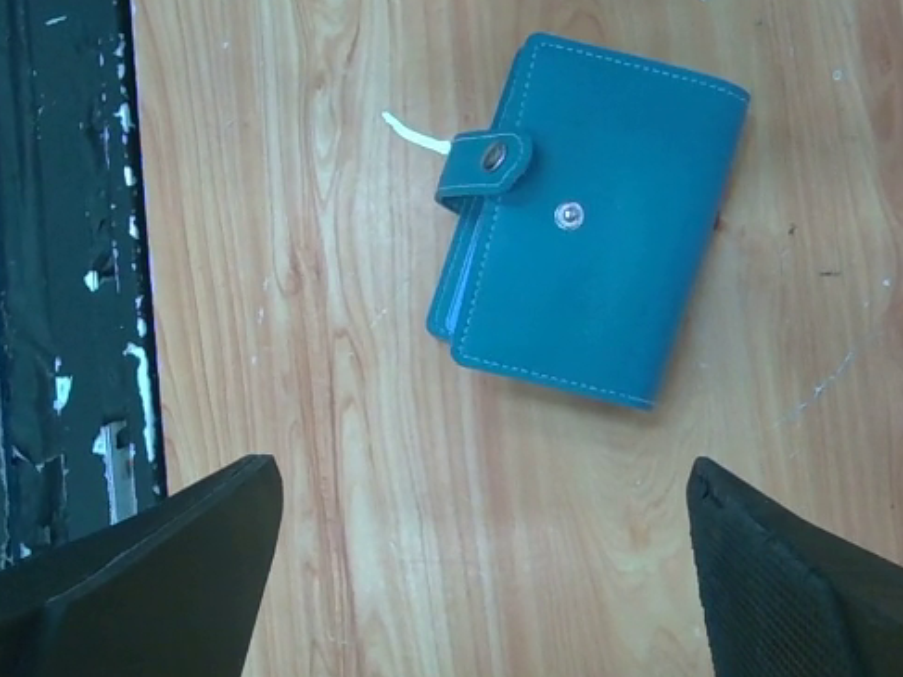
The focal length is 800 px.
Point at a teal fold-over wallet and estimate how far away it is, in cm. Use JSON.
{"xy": [581, 190], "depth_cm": 24.2}
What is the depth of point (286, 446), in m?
0.288
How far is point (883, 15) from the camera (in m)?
0.255
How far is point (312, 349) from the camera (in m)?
0.287
